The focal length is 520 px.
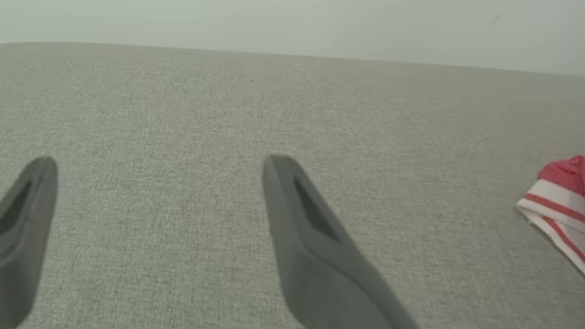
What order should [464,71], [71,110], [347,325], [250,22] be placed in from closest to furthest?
[347,325] < [71,110] < [464,71] < [250,22]

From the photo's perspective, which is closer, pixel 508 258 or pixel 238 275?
pixel 238 275

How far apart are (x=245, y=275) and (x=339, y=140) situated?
0.14 meters

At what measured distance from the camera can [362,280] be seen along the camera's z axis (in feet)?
0.28

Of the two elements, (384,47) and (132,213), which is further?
(384,47)

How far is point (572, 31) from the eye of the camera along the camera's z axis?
2.290 feet

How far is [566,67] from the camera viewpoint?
0.72m

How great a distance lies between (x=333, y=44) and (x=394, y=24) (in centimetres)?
7.4

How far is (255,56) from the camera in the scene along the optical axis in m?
0.49

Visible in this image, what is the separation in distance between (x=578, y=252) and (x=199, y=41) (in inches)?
19.26

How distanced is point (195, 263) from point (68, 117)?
0.17 m

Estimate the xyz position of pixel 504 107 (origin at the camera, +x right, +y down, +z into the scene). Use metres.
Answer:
(0.151, -0.042, 0.427)

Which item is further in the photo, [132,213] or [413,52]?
[413,52]

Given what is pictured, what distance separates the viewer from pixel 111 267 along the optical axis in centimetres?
23.7

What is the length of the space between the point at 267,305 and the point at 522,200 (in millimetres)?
157

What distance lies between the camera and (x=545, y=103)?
443 mm

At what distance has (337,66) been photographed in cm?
48.5

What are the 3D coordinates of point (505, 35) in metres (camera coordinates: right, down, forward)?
(0.248, -0.155, 0.693)

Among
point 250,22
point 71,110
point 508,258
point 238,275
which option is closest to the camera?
point 238,275

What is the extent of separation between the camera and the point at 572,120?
424 mm

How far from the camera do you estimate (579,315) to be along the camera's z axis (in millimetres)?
264

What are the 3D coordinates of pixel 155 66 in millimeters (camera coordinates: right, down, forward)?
(-119, -88, 444)

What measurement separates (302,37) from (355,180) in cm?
39.2
